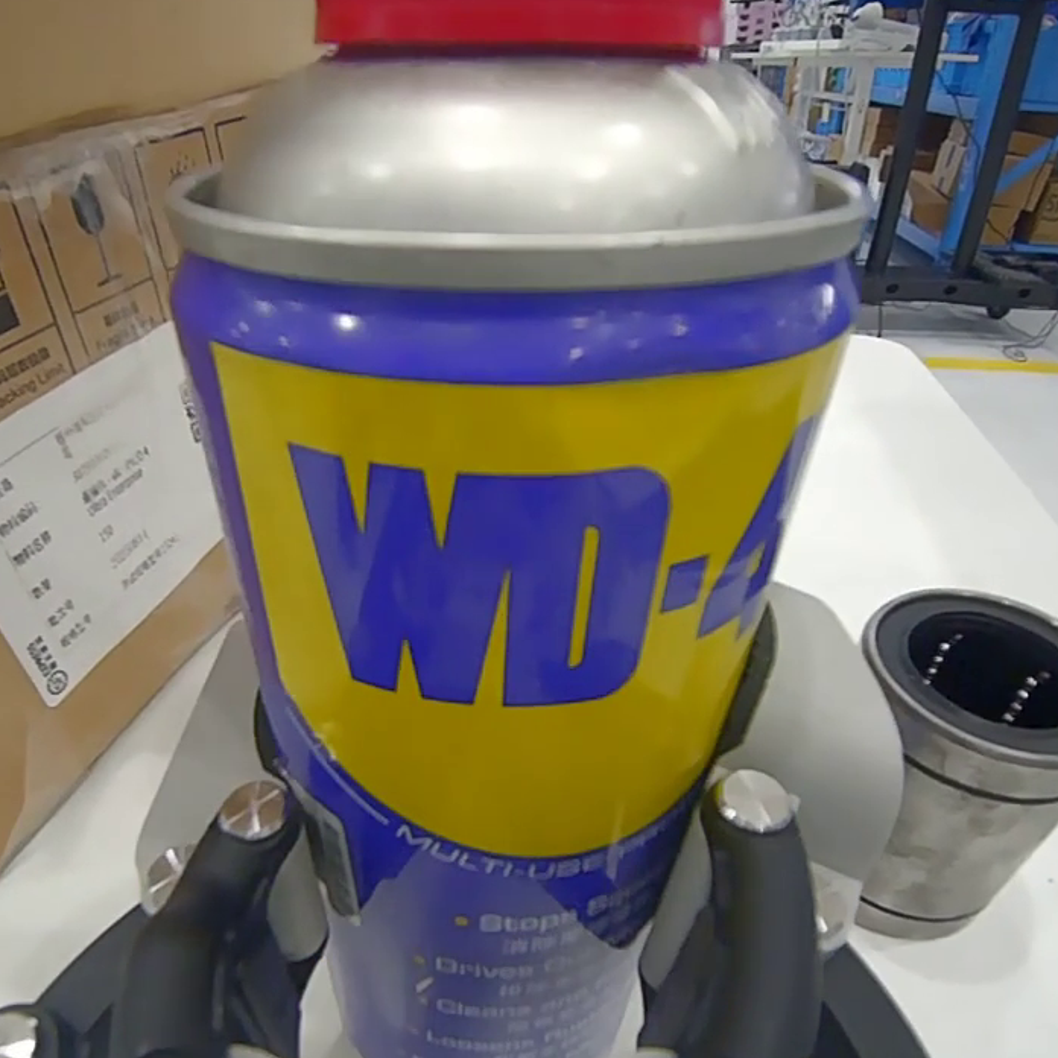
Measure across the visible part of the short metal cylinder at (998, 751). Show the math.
Actual size ≈ 6.7 cm
Opposite edges: (998, 598), (998, 891)
Size in the image = 891 - 598 = 293 px
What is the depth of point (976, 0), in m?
1.725
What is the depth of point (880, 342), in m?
0.454
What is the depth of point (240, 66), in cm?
21.6
